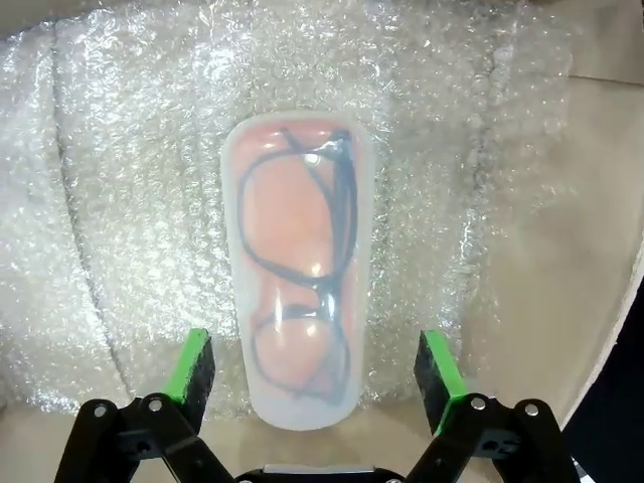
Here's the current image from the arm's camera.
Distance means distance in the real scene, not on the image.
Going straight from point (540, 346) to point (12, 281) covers 28.3 centimeters.
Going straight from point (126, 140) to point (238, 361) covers 13.3 centimeters.
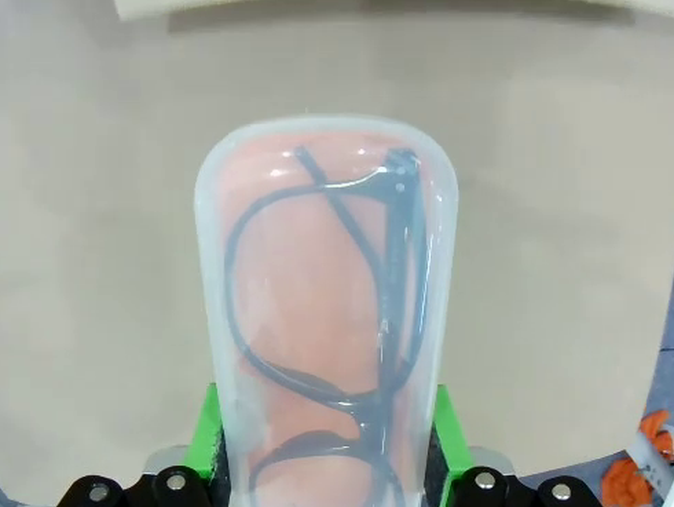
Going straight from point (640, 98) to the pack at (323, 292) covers 29.9 centimeters.
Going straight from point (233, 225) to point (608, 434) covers 40.9 centimeters.
